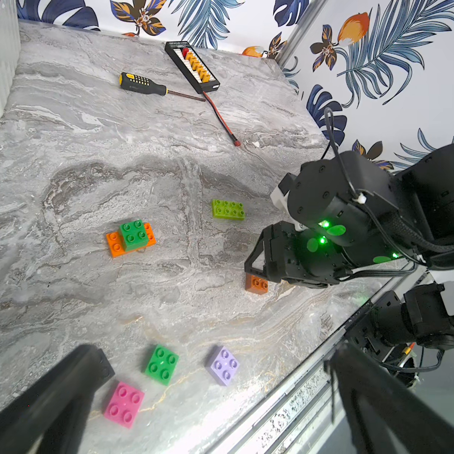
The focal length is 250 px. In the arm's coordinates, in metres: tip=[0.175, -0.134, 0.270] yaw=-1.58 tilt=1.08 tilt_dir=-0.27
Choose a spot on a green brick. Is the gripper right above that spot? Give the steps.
Green brick: at (161, 366)
Spot straight below the gripper: (120, 375)
Offset right in the image ≈ 0.042 m
Offset up in the image ≈ 0.008 m
Image right, in the arm's axes = (cos(yaw), sin(yaw)) = (cos(-1.58), sin(-1.58)) = (-0.009, -1.000)
Image up, in the arm's axes = (-sin(yaw), cos(yaw)) = (1.000, -0.009)
Move = offset right × image right + offset up × image up = 0.042 × (-0.009, -1.000) + 0.008 × (1.000, -0.009) = (0.008, -0.042) m
New position = tip + move = (0.175, -0.134) + (0.008, -0.042) = (0.183, -0.176) m
Distance to move = √(0.008² + (-0.042)²) = 0.043 m
Lined up (within 0.02 m)? 0.043 ≥ 0.02, so no
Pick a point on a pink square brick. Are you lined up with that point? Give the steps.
Pink square brick: at (126, 401)
Spot straight below the gripper: (120, 375)
Offset right in the image ≈ 0.007 m
Offset up in the image ≈ -0.023 m
Image right, in the arm's axes = (cos(yaw), sin(yaw)) = (cos(-1.58), sin(-1.58)) = (-0.009, -1.000)
Image up, in the arm's axes = (-sin(yaw), cos(yaw)) = (1.000, -0.009)
Move = offset right × image right + offset up × image up = 0.007 × (-0.009, -1.000) + (-0.023) × (1.000, -0.009) = (-0.023, -0.007) m
New position = tip + move = (0.175, -0.134) + (-0.023, -0.007) = (0.152, -0.141) m
Distance to move = √((-0.023)² + (-0.007)²) = 0.024 m
Lined up (within 0.02 m)? 0.024 ≥ 0.02, so no
